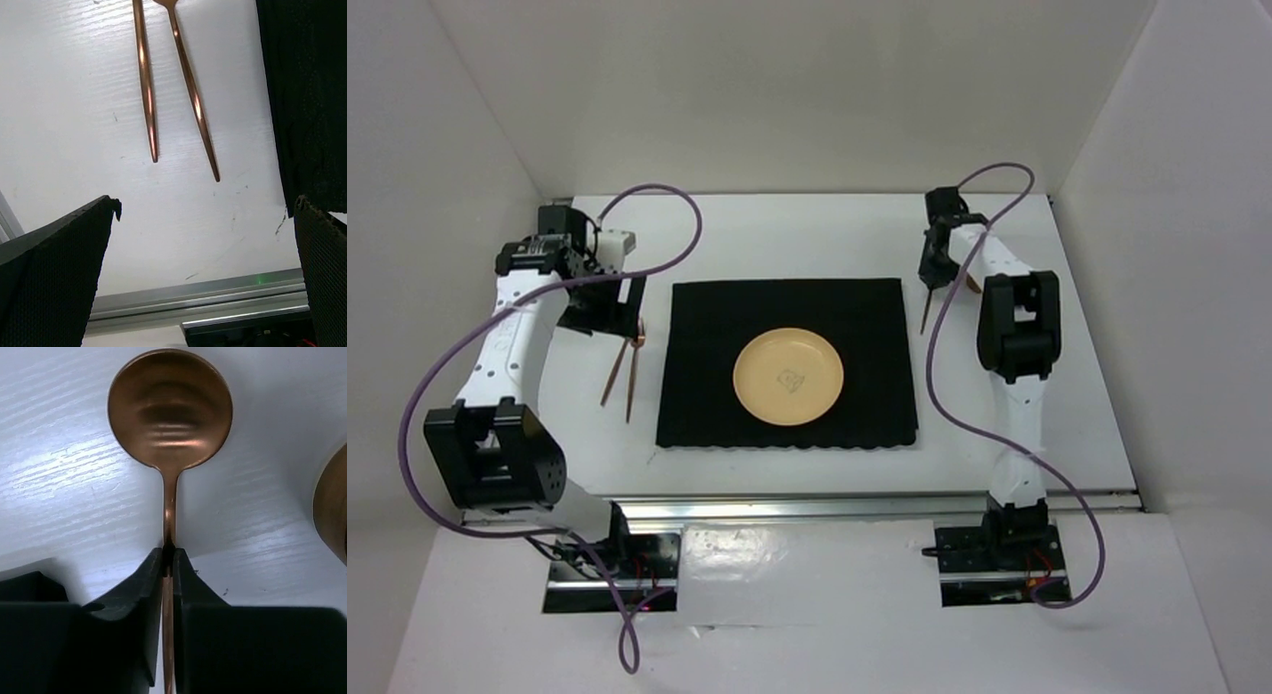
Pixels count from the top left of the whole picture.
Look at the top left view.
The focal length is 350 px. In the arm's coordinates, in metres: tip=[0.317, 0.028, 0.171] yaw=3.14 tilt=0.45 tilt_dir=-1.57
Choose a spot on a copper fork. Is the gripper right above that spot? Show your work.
Copper fork: at (189, 78)
Where the gripper would land: (209, 102)
Error right in the image ≈ -0.016 m
Error up in the image ≈ 0.022 m
Image right, in the arm's axes = (cos(yaw), sin(yaw)) = (cos(3.14), sin(3.14)) = (-1.000, 0.002)
Image up, in the arm's axes = (-sin(yaw), cos(yaw)) = (-0.002, -1.000)
Move = error right · image right + error up · image up = -0.016 · (-1.000, 0.002) + 0.022 · (-0.002, -1.000) = (0.016, -0.022) m
New position = tip + move = (0.317, 0.028) + (0.016, -0.022) = (0.333, 0.006) m
Distance to move = √(0.016² + (-0.022)²) = 0.027 m
Lined up (within 0.02 m)? 0.027 ≥ 0.02, so no
